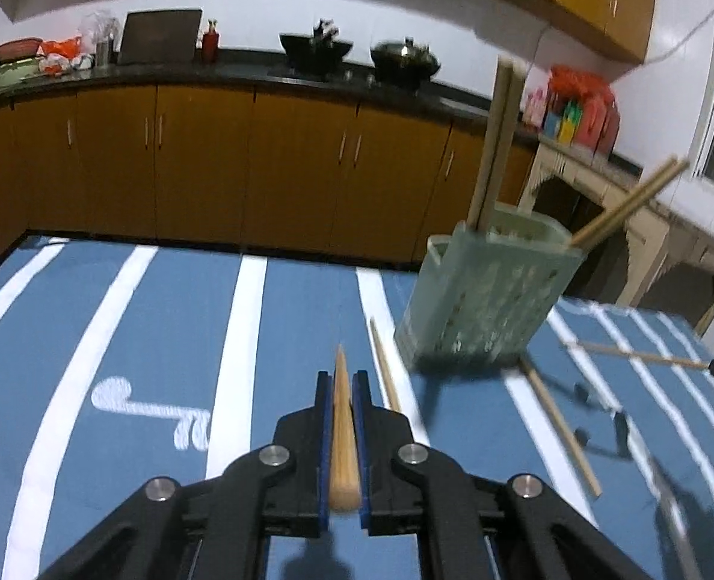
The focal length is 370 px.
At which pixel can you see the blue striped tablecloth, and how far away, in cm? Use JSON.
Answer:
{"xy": [103, 382], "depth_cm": 23.1}

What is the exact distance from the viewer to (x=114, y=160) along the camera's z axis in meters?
1.192

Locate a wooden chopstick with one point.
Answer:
(342, 442)

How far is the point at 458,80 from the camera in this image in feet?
5.618

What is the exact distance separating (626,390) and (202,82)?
1.452 metres

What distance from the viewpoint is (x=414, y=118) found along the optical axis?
1.299m

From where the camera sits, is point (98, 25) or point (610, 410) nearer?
point (610, 410)

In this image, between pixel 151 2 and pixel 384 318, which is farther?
pixel 151 2

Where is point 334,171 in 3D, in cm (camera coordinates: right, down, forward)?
(-8.7, -46.1, 138.9)

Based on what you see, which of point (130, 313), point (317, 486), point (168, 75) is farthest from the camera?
point (168, 75)

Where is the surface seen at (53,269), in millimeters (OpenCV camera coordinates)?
(-338, -24, 309)

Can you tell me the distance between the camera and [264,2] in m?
1.358

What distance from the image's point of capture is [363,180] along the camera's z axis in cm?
142.6

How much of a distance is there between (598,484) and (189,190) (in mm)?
1520

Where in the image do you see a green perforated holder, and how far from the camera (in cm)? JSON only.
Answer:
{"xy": [488, 297], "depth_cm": 28.2}

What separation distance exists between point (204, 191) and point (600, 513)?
1.511 m

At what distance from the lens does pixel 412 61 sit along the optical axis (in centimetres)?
132.1

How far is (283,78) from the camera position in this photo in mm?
1158

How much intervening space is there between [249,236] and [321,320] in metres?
1.255

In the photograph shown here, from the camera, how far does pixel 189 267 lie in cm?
37.1
